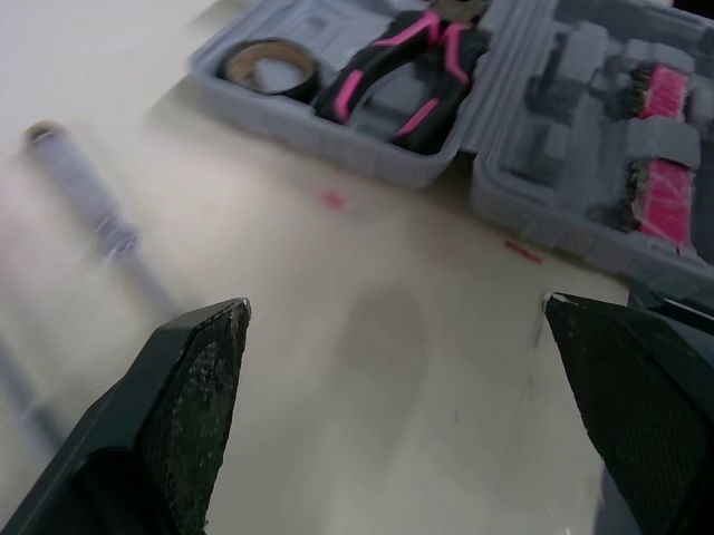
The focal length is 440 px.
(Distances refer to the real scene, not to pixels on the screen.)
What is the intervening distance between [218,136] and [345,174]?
0.056 metres

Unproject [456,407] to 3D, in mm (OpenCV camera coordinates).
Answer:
(29, 42, 134)

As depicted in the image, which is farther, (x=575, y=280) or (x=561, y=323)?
(x=575, y=280)

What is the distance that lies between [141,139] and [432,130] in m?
0.117

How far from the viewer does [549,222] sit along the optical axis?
0.158 metres

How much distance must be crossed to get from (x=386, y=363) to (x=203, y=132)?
12.2cm

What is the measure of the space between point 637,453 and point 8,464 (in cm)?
14.3

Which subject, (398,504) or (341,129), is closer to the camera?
(398,504)

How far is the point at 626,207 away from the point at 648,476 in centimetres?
13.3

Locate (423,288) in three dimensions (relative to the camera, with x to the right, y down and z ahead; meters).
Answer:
(0.021, 0.006, 0.155)

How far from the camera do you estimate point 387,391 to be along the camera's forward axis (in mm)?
134

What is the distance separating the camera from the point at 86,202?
15.7 centimetres

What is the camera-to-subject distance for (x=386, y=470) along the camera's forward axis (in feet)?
0.402

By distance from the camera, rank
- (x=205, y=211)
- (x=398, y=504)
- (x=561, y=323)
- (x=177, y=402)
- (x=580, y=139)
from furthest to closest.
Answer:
(x=580, y=139) > (x=205, y=211) > (x=398, y=504) > (x=561, y=323) > (x=177, y=402)

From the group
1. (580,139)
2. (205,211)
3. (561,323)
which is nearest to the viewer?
(561,323)

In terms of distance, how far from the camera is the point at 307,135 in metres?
0.180

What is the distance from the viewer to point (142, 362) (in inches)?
2.66

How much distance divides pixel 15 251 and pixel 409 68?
6.98 inches

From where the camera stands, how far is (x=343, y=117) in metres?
0.178

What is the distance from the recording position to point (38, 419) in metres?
0.119

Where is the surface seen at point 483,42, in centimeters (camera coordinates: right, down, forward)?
(5.8, -11.0, 21.2)

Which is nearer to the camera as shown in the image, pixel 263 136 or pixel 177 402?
pixel 177 402

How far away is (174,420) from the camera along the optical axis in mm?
63
